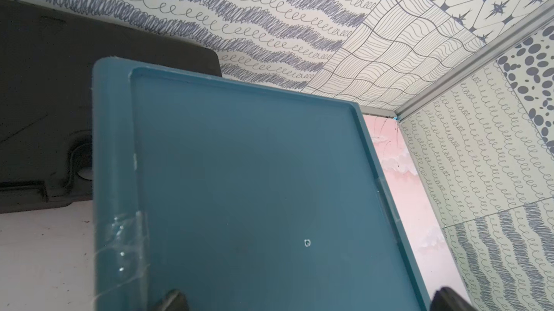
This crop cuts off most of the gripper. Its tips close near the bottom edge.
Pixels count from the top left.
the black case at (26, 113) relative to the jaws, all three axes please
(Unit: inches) 9.7 in left, 0.8 in up, 6.1 in forward
